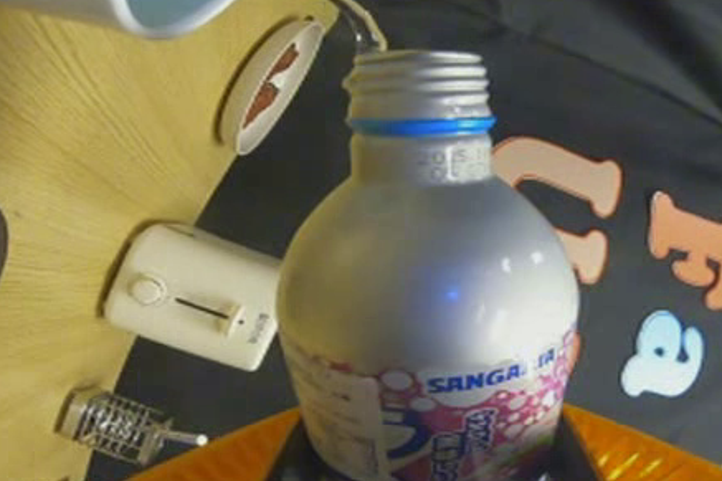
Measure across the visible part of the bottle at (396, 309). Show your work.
Real size ~ 6.0 cm
Opposite edges: (278, 309), (577, 309)
Size in pixels = 577 - 278 = 299 px
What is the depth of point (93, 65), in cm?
23.6
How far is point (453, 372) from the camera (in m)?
0.094
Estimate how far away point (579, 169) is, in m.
0.951
